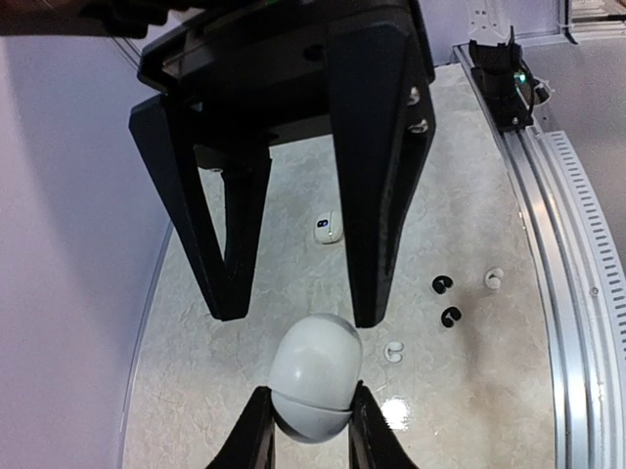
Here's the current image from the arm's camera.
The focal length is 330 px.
The camera is separated from point (87, 221) by 58 centimeters.
Subtracting the depth of point (359, 48) from that of point (571, 72) gives 41 centimeters.
Of point (264, 404) and point (119, 173), the lower depth value goes to point (264, 404).
The direct distance between point (264, 404) and point (359, 48) works out to 9 centimeters.
The depth of point (297, 164) is 66 centimeters.
